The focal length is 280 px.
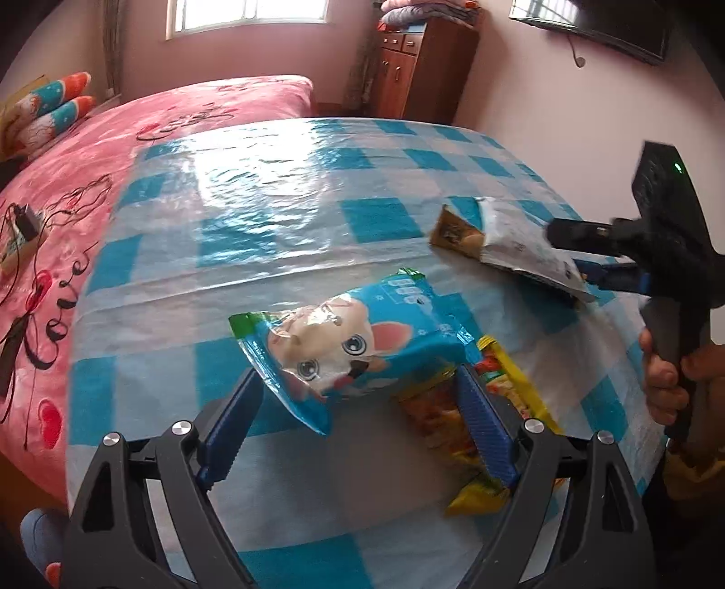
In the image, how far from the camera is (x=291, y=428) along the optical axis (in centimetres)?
11.7

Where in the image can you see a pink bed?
[136,136]

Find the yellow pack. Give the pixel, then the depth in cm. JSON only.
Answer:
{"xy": [439, 420], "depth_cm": 11.6}

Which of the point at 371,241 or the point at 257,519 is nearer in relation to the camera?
the point at 257,519

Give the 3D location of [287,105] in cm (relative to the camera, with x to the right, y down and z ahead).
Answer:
(-22.1, -58.9, 69.5)

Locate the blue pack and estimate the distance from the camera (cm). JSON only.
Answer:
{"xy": [358, 345], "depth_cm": 10.3}

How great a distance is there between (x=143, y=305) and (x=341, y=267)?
0.136 meters

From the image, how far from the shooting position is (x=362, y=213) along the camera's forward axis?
0.722 feet

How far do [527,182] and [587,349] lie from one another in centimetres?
29.0

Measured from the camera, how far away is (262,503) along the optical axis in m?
0.092

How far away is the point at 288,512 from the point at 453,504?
7.4cm

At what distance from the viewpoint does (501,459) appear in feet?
0.209

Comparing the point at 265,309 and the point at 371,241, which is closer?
the point at 265,309

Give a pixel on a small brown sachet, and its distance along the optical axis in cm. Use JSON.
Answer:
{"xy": [456, 233], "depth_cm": 20.1}

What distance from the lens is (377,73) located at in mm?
1599

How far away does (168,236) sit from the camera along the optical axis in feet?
0.583

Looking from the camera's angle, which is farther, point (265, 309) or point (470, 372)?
point (265, 309)

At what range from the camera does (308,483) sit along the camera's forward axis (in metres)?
0.102

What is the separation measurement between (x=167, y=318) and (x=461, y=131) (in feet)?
1.753

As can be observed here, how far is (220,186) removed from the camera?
0.730ft

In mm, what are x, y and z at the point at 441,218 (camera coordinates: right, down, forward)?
(63, -59, 200)

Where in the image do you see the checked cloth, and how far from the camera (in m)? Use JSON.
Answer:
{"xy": [281, 190], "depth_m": 0.227}
